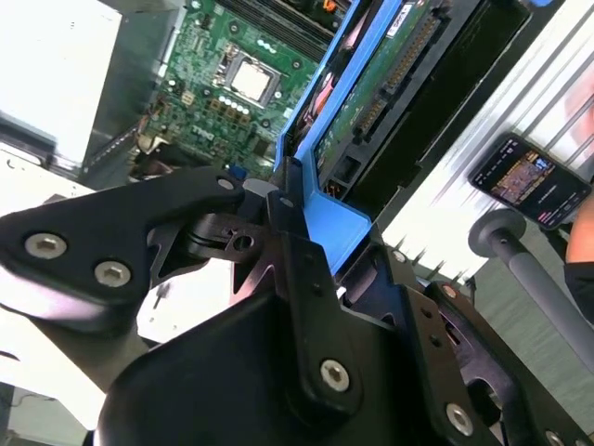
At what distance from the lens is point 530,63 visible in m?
0.417

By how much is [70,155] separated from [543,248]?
71.54 inches

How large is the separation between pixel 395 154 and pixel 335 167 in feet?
0.070

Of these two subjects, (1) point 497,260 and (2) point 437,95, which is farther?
(1) point 497,260

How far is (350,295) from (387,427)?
2.49 inches

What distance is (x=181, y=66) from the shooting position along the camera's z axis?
40.2 cm

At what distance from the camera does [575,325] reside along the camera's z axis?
1.470ft

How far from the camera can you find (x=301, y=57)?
1.296 ft

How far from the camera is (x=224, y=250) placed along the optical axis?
0.353ft

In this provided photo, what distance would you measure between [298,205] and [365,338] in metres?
0.050

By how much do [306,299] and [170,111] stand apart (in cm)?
40.5

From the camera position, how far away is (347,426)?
65 millimetres

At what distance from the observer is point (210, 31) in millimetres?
383

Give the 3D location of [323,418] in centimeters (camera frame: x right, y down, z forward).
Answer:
(0.5, 3.3, 6.2)

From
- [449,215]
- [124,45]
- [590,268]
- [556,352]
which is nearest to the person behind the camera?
[124,45]

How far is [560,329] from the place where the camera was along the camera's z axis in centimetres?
45.7

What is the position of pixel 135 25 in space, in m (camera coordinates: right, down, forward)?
(-0.127, -0.153, 0.285)

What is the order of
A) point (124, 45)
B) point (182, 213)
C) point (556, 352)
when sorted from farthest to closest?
point (556, 352) → point (124, 45) → point (182, 213)

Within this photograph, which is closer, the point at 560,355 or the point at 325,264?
the point at 325,264

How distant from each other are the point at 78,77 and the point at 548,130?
0.514 metres

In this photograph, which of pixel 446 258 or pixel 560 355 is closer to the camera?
pixel 446 258

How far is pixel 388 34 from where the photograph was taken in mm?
130

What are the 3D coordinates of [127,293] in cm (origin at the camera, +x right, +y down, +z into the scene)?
(-3.1, 1.3, 6.6)
